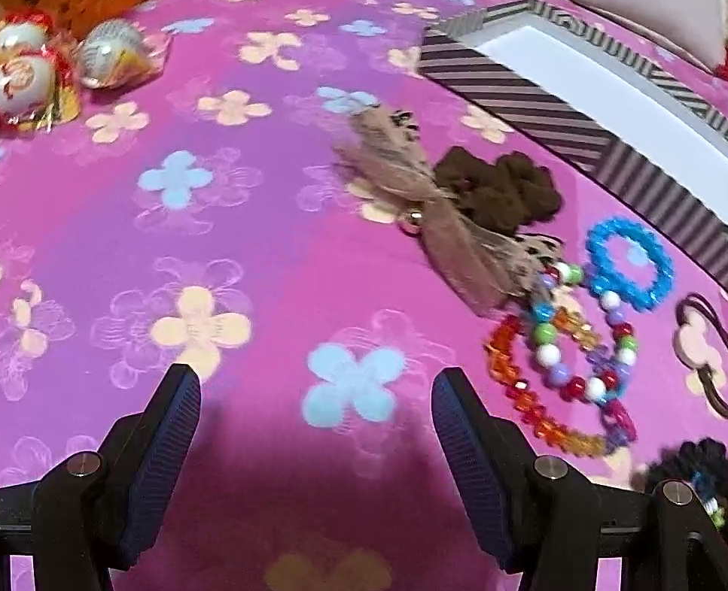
**What's the straight distance from the spot at (342, 308) over to the striped box @ (584, 128), in mm?**
Approximately 193 mm.

**Estimate how far from the lens the flowered bed @ (95, 240) is. (Unit: mm)**
Maybe 186 mm.

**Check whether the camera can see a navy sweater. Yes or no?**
No

**Distance of the spot at (656, 440) relative to the spot at (17, 85), in mm?**
My estimate is 388 mm.

